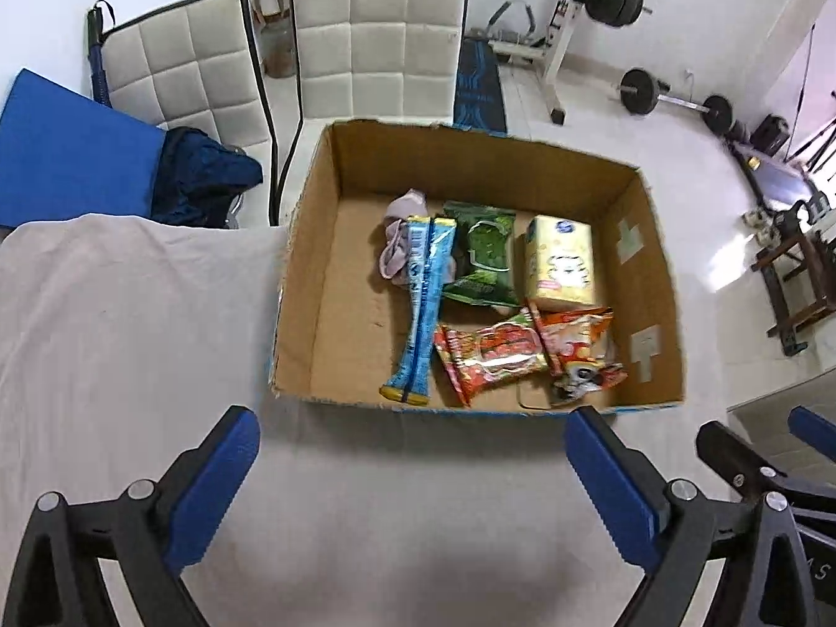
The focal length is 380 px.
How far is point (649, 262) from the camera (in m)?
0.319
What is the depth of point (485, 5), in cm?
142.3
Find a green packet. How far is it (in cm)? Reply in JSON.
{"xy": [482, 261], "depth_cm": 34.2}
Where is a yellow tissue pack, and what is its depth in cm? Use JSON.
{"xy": [563, 263], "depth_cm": 34.4}
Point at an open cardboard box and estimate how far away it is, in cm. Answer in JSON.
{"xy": [319, 310], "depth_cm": 35.9}
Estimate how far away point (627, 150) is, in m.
1.539
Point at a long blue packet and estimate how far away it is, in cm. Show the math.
Position in the image: (422, 303)
Opposite edges: (407, 404), (430, 218)
Size in the image = sqrt((430 - 407)**2 + (404 - 218)**2) = 187 px
True size ~ 16.6 cm
Distance = focal length * true size / size in the image = 380 * 16.6 / 187 = 33.7 cm
